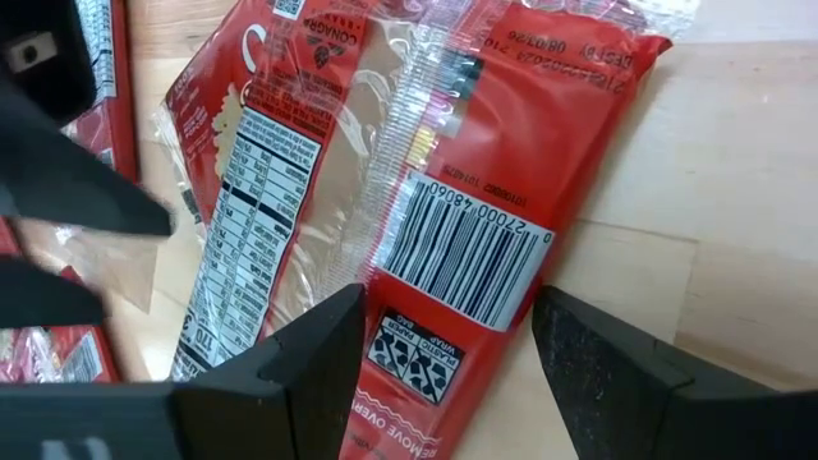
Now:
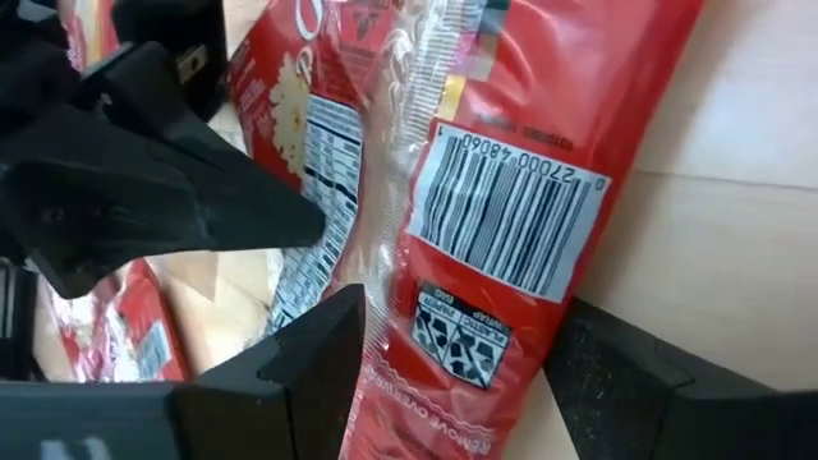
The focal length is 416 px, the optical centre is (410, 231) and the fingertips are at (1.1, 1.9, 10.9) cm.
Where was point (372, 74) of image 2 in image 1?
[330, 107]
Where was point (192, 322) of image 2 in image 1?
[125, 334]
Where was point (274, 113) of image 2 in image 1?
[216, 141]
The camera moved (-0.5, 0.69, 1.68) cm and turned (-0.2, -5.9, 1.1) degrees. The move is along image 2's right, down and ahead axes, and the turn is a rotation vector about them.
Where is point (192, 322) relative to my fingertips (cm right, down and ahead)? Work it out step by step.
Same point in image 1: (125, 334)
Lens distortion: small
Without the rotation = (125, 334) rotated by (0.2, 5.9, -1.1) degrees = (186, 331)
Parallax in y = 331 - 322 = 9 px, too small to triangulate
Depth by eye ≈ 22.4 cm
Right of the camera = (x - centre x) * depth / focal length = (192 - 410) * 22.4 / 416 = -11.7 cm
Down from the camera = (y - centre y) * depth / focal length = (322 - 231) * 22.4 / 416 = 4.9 cm
Offset = (right, down, depth) - fingertips = (-11.7, 4.9, 22.4) - (1.1, 1.9, 10.9) = (-12.8, 3.0, 11.5) cm
Between the fingers? no
